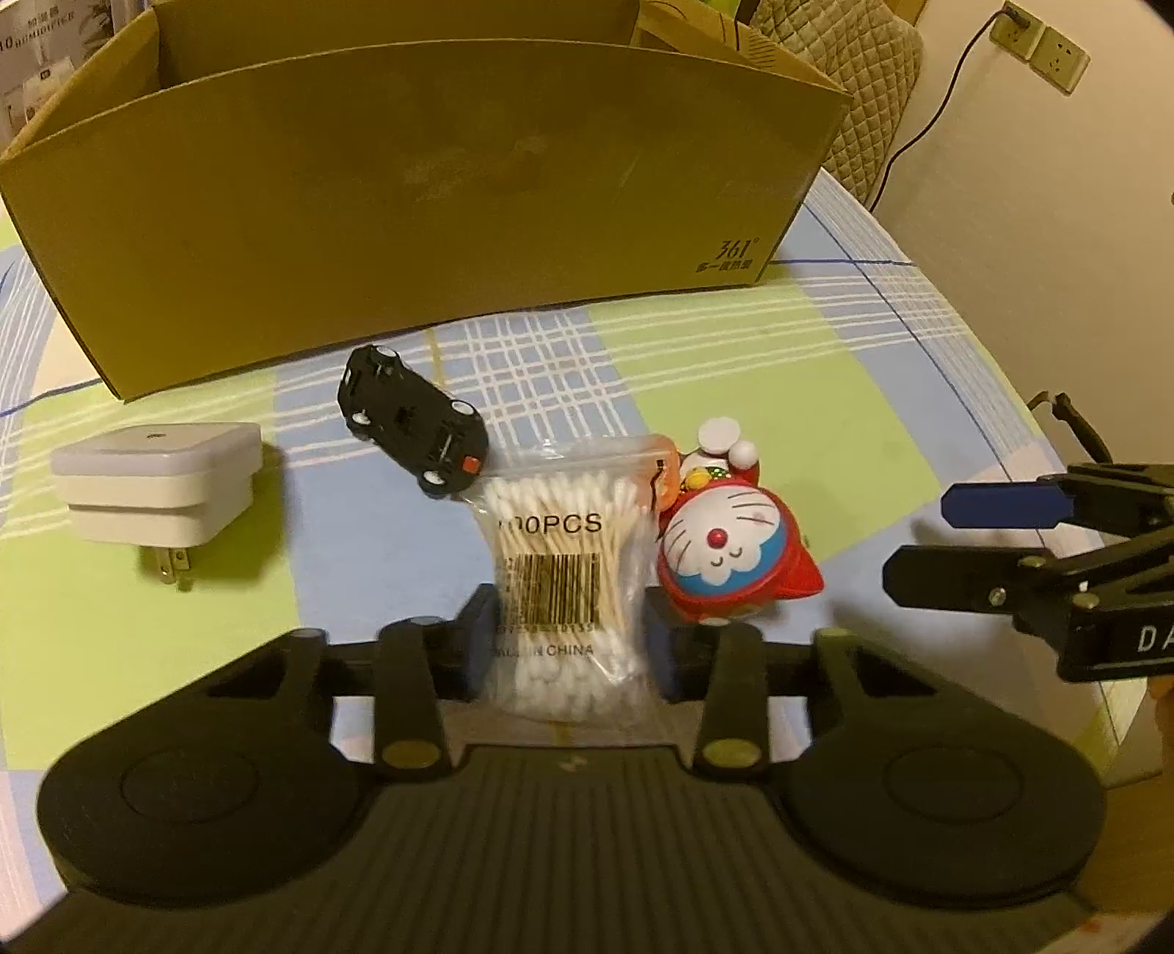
which way must the cardboard box at (258, 180) travel sideways to end up centred in the photo?
Answer:
Right.
The red cartoon-cat toy is the target. Which way does the toy car have to move in the image to reach it, right or left?
Answer:
Right.
Regarding the picture, is the cardboard box at (258, 180) down or up from the toy car?
Answer:
Up.
Considering only the image's vertical axis, to reach the cardboard box at (258, 180), which way does the red cartoon-cat toy need to move?
Answer:
Up.
Is the 0.1 metres finger gap too small to fit the red cartoon-cat toy?
Answer:
No.
